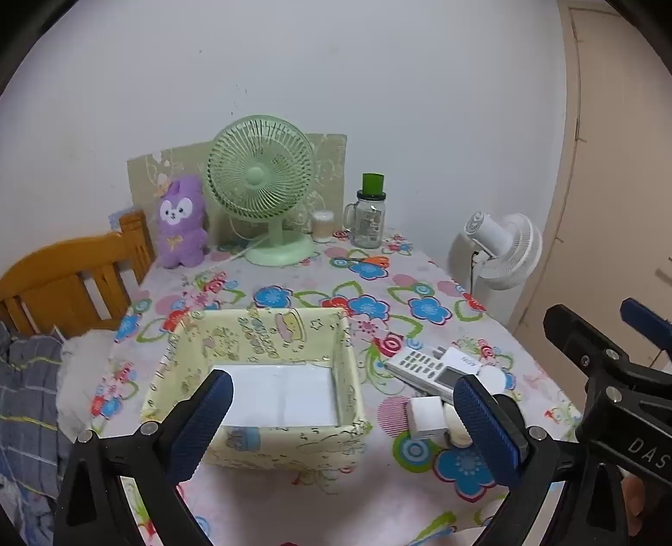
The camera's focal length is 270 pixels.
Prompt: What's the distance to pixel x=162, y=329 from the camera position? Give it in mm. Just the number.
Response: 386

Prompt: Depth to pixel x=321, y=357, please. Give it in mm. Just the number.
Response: 327

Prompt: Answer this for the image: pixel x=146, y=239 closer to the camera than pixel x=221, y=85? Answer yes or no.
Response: No

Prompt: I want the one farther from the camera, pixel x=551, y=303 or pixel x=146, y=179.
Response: pixel x=551, y=303

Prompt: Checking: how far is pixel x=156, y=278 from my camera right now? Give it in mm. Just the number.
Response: 527

